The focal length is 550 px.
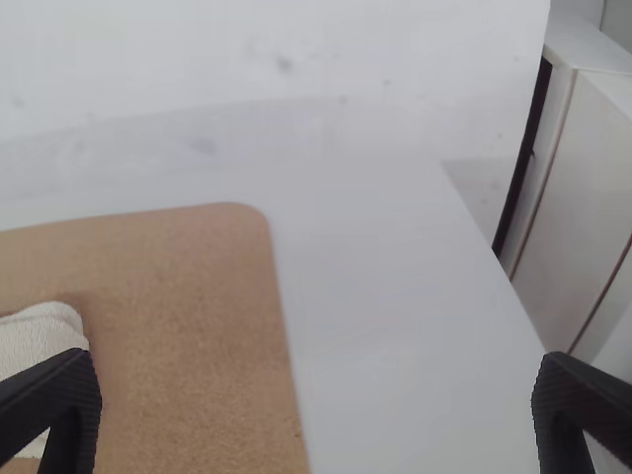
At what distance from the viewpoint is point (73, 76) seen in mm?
668

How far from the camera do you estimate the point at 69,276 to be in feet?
1.329

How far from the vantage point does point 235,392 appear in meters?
0.336

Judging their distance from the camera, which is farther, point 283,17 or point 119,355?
point 283,17

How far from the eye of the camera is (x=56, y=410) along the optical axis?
80mm

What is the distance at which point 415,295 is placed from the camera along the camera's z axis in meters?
0.403

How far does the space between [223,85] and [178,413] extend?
20.94 inches

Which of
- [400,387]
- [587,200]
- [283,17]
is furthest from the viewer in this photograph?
[587,200]

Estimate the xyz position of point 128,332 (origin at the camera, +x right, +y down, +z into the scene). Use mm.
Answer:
(-140, 60, 368)

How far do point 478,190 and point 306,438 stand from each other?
73.9 centimetres

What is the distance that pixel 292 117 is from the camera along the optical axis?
31.05 inches

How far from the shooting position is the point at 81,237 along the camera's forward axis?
0.441 metres

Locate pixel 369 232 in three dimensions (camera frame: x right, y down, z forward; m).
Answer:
(0.039, -0.014, 0.454)

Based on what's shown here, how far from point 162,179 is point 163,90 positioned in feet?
0.886

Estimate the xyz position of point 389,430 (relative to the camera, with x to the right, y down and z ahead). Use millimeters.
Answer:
(41, 112, 320)

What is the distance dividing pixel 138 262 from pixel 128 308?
50mm

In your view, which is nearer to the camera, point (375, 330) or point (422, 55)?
point (375, 330)

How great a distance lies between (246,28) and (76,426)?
674 mm

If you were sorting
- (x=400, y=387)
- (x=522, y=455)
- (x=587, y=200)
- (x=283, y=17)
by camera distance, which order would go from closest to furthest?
(x=522, y=455) < (x=400, y=387) < (x=283, y=17) < (x=587, y=200)

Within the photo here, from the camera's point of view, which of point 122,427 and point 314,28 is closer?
point 122,427

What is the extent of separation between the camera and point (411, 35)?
28.06 inches

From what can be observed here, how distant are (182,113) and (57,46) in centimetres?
22.6

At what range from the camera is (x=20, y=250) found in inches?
16.79
